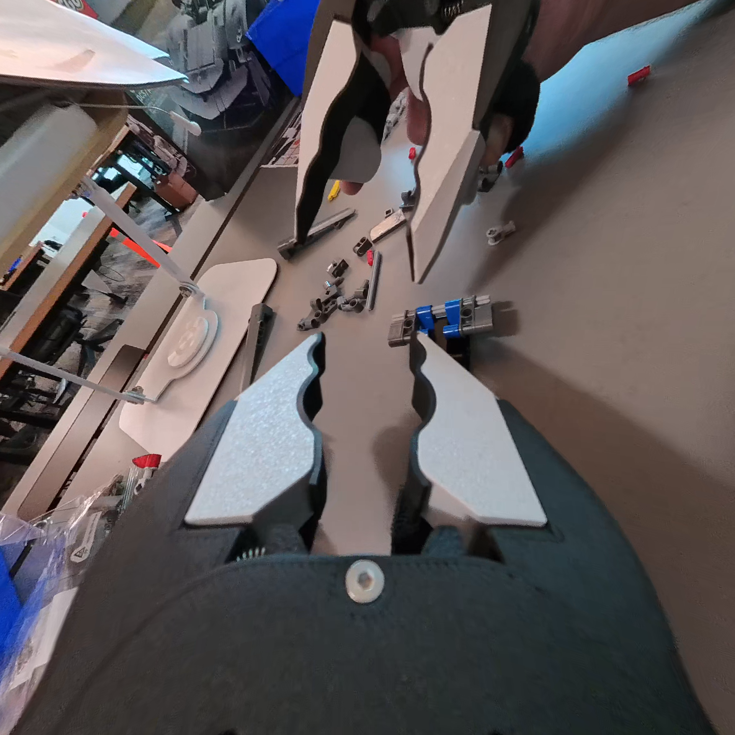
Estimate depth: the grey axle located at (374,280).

about 23 centimetres

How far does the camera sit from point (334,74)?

about 15 centimetres

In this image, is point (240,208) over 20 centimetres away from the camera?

yep

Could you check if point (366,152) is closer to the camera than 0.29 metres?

yep

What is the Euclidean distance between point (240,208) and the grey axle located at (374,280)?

about 35 centimetres

